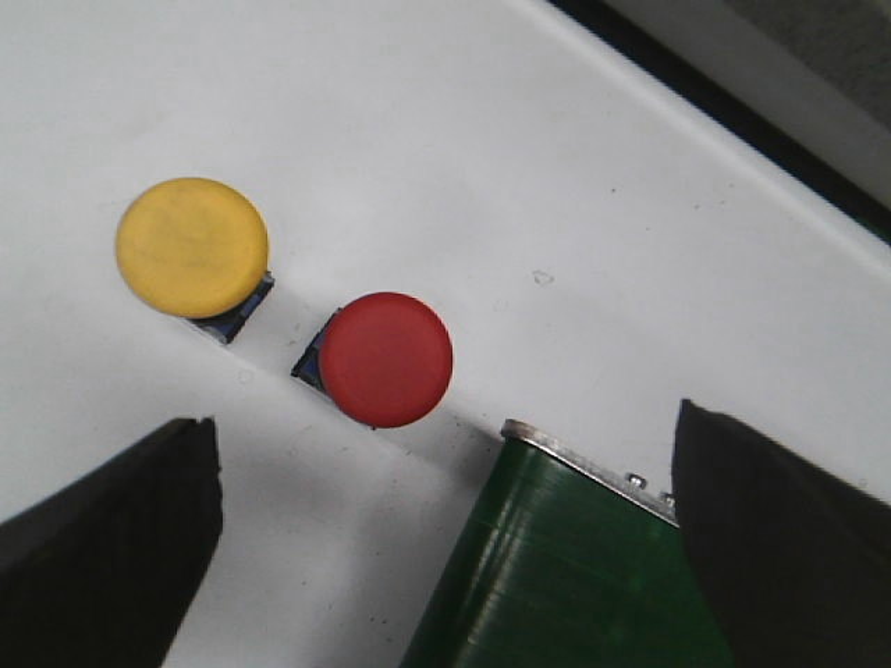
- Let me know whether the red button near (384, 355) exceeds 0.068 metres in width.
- No
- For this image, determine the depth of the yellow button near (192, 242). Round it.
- 18 centimetres
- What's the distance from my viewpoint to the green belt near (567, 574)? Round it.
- 20 centimetres
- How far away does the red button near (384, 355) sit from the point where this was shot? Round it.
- 19 centimetres
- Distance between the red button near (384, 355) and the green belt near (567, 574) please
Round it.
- 8 centimetres
